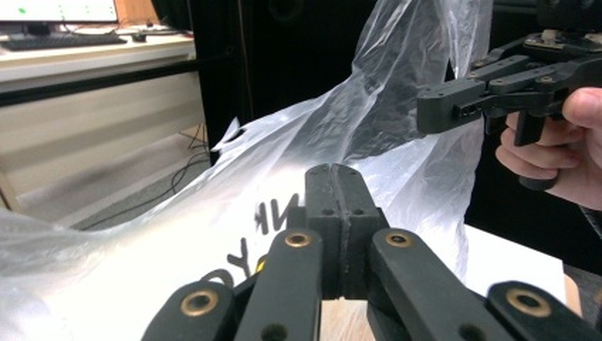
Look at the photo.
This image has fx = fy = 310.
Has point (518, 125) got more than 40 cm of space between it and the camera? No.
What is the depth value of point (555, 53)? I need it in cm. 20 cm.
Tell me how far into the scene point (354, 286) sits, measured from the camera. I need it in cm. 8 cm.
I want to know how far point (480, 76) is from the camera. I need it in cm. 20 cm.
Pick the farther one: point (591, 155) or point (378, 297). Point (591, 155).
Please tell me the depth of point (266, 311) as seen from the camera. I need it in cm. 5 cm.
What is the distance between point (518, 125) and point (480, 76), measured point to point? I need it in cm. 4 cm.
